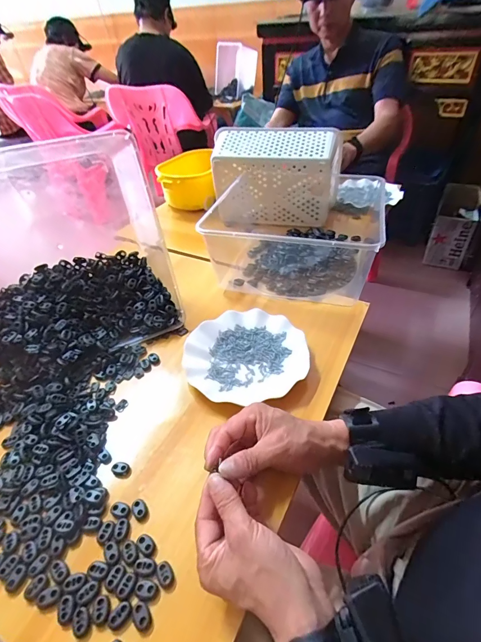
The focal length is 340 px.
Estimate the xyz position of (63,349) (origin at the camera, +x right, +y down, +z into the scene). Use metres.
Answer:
(-0.267, 0.043, 0.527)

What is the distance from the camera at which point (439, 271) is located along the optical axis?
1547 millimetres

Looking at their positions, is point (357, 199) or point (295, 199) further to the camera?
point (357, 199)

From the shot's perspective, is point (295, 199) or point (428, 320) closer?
point (295, 199)

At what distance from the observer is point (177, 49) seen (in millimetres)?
1645

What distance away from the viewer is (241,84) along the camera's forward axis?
7.732 feet

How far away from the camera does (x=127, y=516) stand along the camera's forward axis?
37.5 centimetres

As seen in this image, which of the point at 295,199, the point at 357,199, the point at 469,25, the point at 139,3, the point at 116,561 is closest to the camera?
the point at 116,561

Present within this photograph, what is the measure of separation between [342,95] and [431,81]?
0.468 meters

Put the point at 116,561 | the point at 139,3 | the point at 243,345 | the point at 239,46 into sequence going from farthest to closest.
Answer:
the point at 239,46 > the point at 139,3 > the point at 243,345 > the point at 116,561

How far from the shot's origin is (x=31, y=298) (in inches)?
22.11

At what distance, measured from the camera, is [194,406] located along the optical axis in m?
0.473

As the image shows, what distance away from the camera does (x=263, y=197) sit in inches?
32.30

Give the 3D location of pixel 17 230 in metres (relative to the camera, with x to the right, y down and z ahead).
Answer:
(-0.356, -0.145, 0.559)

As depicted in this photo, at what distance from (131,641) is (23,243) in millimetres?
549

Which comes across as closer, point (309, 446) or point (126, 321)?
point (309, 446)

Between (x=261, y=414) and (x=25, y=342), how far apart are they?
38.2 cm

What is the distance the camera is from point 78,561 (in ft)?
1.145

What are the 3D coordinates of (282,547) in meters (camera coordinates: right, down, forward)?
(0.035, 0.183, 0.279)

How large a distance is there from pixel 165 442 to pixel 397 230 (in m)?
1.628

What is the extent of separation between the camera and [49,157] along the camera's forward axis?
0.542 meters

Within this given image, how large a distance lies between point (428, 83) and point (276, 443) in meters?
1.695

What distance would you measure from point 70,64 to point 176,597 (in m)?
2.838
